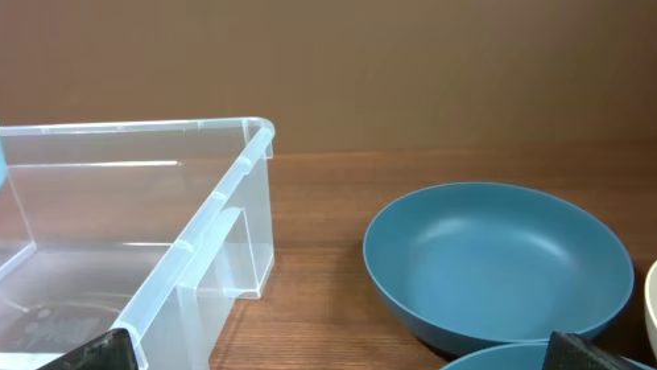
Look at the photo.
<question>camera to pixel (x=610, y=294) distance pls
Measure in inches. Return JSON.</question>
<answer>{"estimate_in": 11.4}</answer>
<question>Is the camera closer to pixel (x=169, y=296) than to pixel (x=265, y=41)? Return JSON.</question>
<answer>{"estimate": true}</answer>
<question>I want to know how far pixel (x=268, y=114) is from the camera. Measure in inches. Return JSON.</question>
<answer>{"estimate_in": 24.2}</answer>
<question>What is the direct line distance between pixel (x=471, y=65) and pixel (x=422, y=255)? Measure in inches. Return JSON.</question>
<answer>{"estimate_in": 11.4}</answer>
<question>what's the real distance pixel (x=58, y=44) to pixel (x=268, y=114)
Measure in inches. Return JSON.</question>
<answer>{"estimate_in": 11.5}</answer>
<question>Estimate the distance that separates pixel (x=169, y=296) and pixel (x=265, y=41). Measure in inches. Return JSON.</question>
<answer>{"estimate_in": 16.7}</answer>
